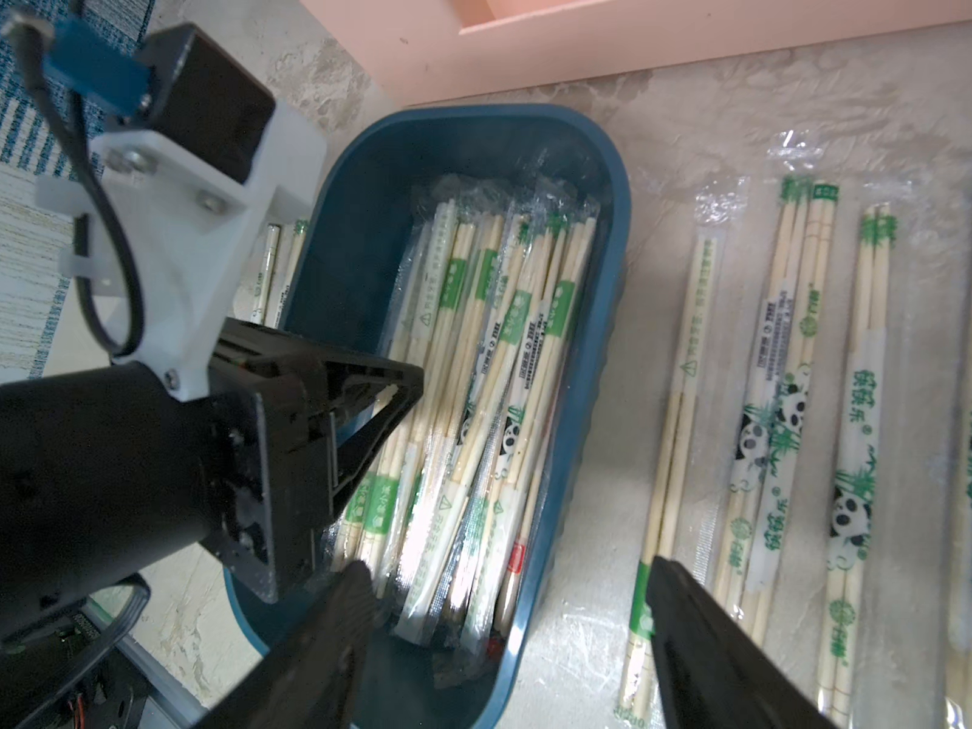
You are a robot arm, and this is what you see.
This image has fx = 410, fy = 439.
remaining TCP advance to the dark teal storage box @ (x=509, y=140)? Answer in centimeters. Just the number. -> 14.8
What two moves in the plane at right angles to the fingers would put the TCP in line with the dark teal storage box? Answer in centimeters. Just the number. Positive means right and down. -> (-0.3, -8.8)
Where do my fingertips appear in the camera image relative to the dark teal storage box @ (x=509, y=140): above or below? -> below
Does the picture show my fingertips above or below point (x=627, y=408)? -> below
